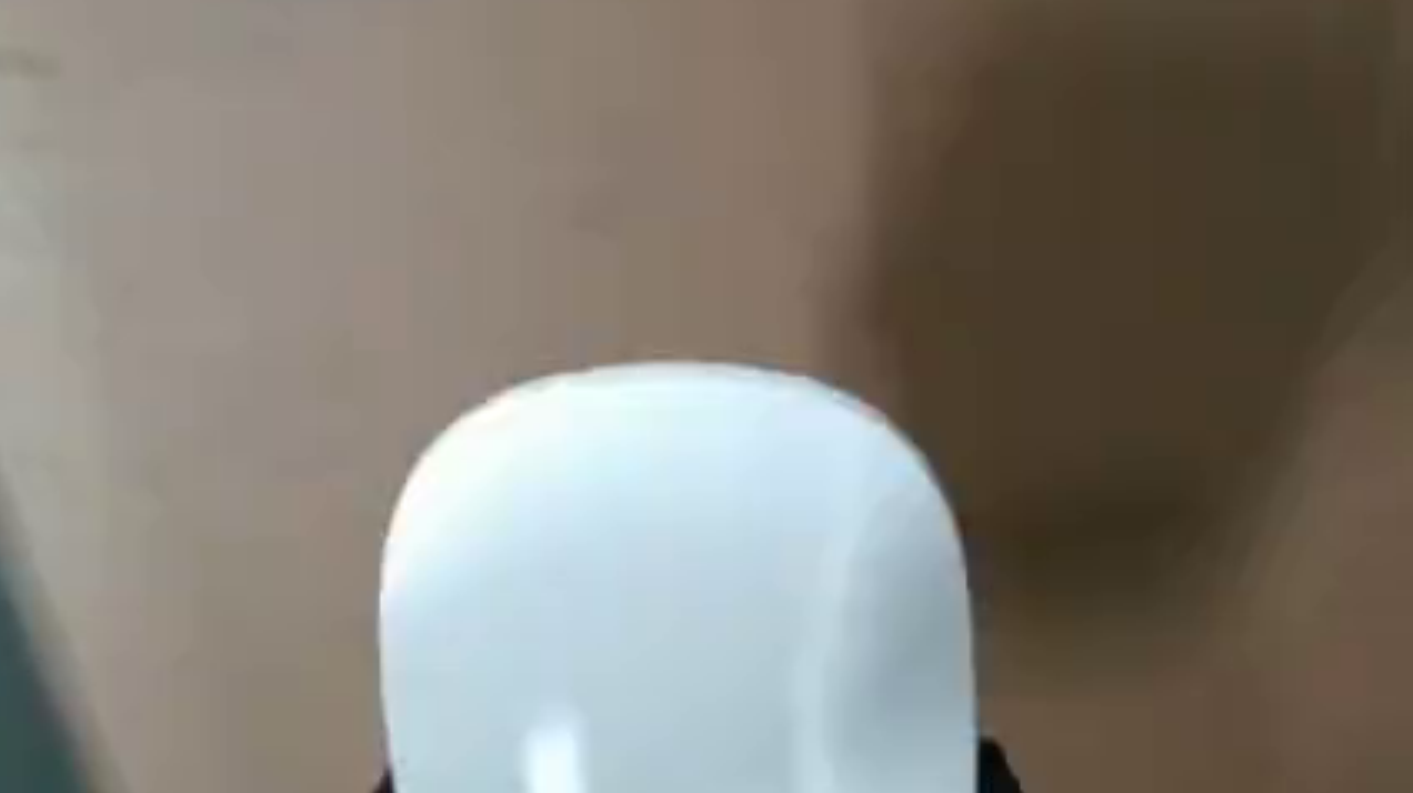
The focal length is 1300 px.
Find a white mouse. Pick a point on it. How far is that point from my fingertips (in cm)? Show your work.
Where the fingertips would meet: at (713, 780), depth: about 15.6 cm
White mouse: at (681, 621), depth: about 12.1 cm
Forward = object depth - fingertip depth = 12.1 - 15.6 = -3.5 cm
Right of the fingertips: about -0.1 cm
Down from the fingertips: about -2.7 cm
Straight-line distance = sqrt(forward^2 + right^2 + down^2) = sqrt((-3.5)^2 + (-0.1)^2 + (-2.7)^2) = 4.4 cm
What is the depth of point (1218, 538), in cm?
20.5
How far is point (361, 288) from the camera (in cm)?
18.9
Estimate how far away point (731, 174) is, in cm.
18.2
